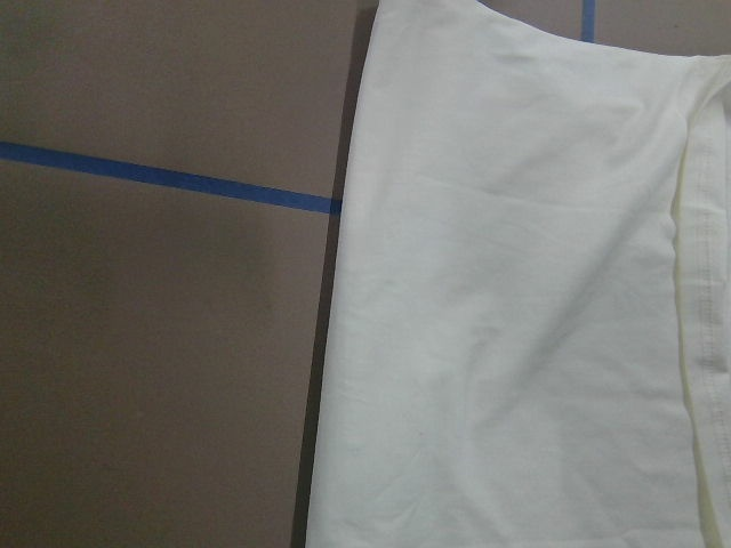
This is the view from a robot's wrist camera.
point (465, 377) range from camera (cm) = 32.6
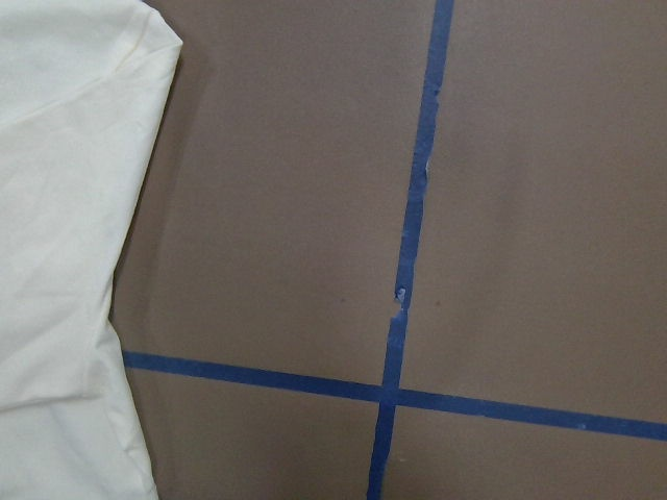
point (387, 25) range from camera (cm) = 27.1
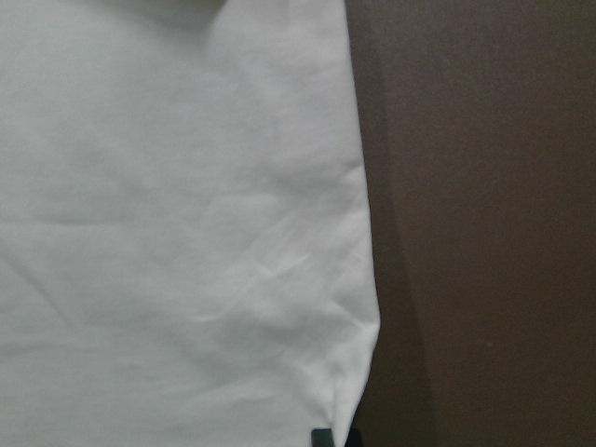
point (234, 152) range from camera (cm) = 16.3
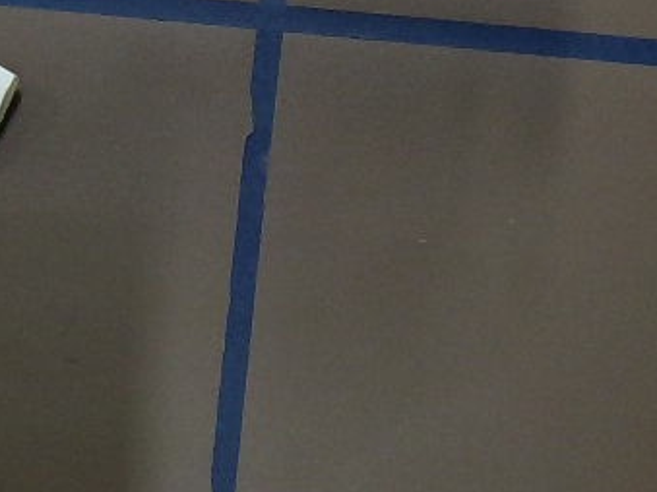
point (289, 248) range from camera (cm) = 34.2
